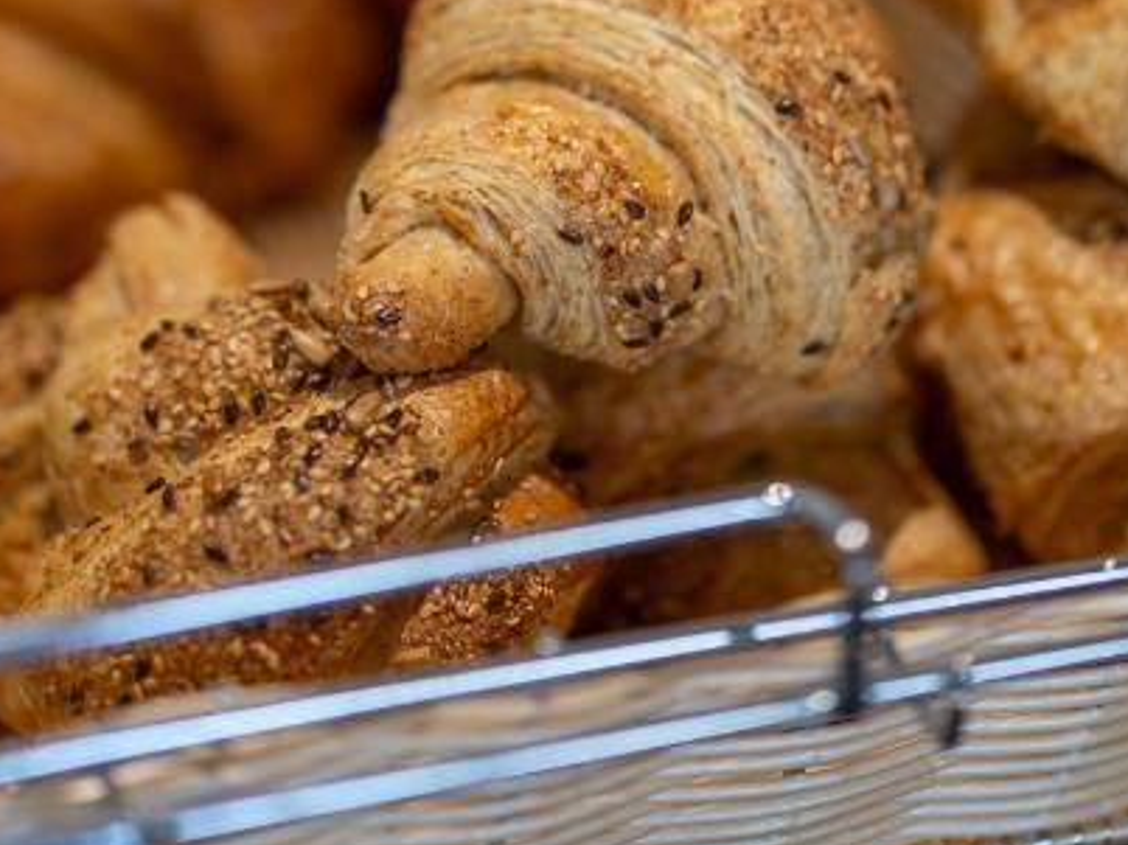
### Which is farther out, the point at (1073,501) or the point at (329,722)?
(A) the point at (329,722)
(B) the point at (1073,501)
B

### Could you estimate how far the point at (12,144) is from the camera?
(A) 77.1 centimeters
(B) 43.9 centimeters
A

### What distance separates the plain croissant at pixel (635,147) from the camera?
(A) 32.2 centimeters
(B) 59.5 centimeters
B

### Check whether the golden brown croissant at pixel (133,473) lies at a greater depth than the point at (29,262).
(A) Yes
(B) No
B

